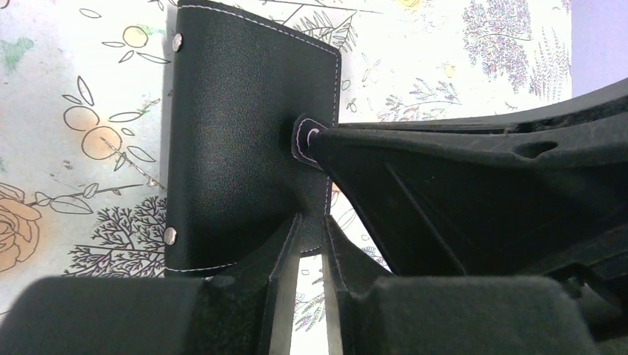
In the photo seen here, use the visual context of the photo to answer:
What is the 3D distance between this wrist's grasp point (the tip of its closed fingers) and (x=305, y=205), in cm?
1.0

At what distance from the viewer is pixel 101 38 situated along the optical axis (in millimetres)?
112

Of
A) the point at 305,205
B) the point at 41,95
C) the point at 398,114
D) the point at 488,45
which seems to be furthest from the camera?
the point at 488,45

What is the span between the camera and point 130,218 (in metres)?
0.120

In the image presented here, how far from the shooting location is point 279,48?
13.6cm

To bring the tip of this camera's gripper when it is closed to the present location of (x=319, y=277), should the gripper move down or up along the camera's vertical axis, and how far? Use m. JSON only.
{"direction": "down", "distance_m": 0.035}

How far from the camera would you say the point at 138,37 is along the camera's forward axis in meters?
0.119

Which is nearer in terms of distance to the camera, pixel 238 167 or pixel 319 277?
pixel 238 167

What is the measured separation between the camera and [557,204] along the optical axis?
7.9 cm

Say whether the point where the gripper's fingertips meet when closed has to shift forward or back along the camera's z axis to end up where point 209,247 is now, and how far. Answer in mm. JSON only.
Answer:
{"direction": "back", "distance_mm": 25}

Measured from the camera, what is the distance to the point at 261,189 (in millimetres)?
138

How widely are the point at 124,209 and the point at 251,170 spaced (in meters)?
0.050

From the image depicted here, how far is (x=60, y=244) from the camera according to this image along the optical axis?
10.7 centimetres

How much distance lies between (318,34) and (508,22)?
0.249 metres

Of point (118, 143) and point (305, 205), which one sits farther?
point (305, 205)

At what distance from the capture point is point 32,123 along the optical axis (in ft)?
0.334

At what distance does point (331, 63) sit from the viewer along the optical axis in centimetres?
15.5

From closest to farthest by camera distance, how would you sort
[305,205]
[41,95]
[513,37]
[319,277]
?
[41,95] → [305,205] → [319,277] → [513,37]

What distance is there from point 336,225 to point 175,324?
99 mm

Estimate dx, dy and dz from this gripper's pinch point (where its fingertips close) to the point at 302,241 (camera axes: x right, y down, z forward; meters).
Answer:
(-0.004, 0.011, 0.008)

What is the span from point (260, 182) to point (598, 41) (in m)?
0.559

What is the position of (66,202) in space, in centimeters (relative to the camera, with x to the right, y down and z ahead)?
(-8.5, 0.7, 10.8)

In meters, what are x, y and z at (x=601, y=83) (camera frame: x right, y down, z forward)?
(0.410, -0.140, 0.452)

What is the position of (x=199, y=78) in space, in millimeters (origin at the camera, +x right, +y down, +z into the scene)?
(-43, -38, 117)

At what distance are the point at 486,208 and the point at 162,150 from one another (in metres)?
0.117
